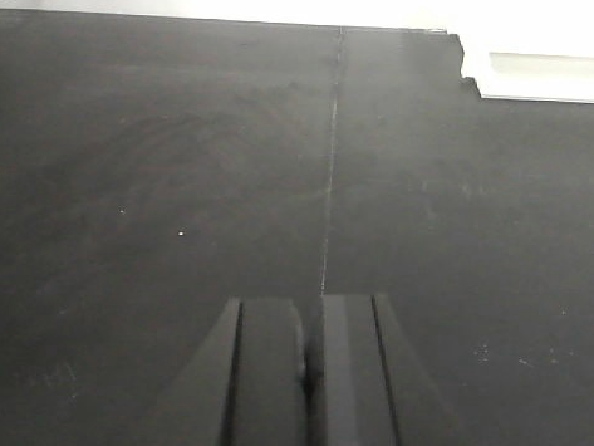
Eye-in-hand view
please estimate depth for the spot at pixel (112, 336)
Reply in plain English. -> The z-distance from the camera to the spot at pixel (112, 336) is 32.6 centimeters.
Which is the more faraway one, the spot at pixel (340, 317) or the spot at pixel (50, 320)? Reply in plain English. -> Of the spot at pixel (340, 317) and the spot at pixel (50, 320), the one with the larger depth is the spot at pixel (50, 320).
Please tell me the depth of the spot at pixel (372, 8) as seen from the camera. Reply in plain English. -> The estimated depth of the spot at pixel (372, 8) from the camera is 75.1 centimeters.
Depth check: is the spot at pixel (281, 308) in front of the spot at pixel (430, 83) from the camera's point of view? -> yes
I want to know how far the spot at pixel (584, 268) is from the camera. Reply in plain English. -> Seen from the camera, the spot at pixel (584, 268) lies at a depth of 37.7 centimeters.
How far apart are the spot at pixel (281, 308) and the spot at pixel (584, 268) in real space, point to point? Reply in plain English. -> A straight line from the spot at pixel (281, 308) to the spot at pixel (584, 268) would be 32.4 centimeters long.
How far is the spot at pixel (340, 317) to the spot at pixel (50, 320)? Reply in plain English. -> The segment joining the spot at pixel (340, 317) and the spot at pixel (50, 320) has a length of 27.2 centimeters.
